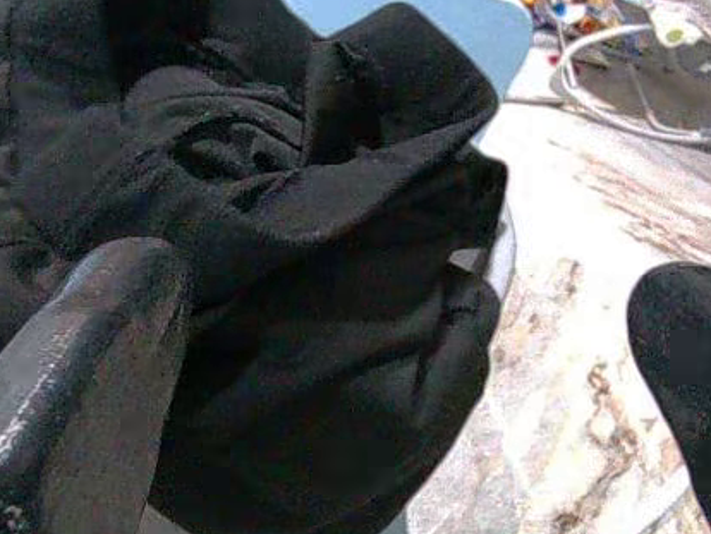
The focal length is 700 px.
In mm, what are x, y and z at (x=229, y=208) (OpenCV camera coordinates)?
(-41, -19, 229)

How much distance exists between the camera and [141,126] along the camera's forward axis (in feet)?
1.03

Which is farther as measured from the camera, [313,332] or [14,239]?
[313,332]

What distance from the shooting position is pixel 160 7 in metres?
0.36

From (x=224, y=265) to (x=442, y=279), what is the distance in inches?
6.01

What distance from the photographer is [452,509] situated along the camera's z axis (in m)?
0.94

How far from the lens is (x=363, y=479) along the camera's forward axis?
1.093 ft

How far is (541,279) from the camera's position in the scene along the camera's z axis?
4.207 ft

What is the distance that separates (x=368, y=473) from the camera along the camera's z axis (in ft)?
1.08

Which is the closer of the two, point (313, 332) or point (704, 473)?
point (704, 473)

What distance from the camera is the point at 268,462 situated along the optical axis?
1.011 ft

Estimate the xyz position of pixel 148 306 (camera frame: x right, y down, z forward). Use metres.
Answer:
(-0.025, 0.005, 0.085)

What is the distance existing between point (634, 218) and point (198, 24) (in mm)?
1298

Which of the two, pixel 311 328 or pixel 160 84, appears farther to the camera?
pixel 160 84

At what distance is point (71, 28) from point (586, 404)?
989mm

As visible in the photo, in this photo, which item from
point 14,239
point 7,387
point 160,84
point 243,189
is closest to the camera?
point 7,387

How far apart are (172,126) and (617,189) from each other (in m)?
1.41

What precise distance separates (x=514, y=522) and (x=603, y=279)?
0.56 meters

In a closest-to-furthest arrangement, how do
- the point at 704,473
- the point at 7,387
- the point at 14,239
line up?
the point at 7,387 < the point at 704,473 < the point at 14,239

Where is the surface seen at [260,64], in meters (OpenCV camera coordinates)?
(-0.053, -0.112, 0.381)

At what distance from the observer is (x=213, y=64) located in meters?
0.38

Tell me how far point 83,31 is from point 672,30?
153.8 cm

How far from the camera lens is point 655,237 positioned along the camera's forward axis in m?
1.45
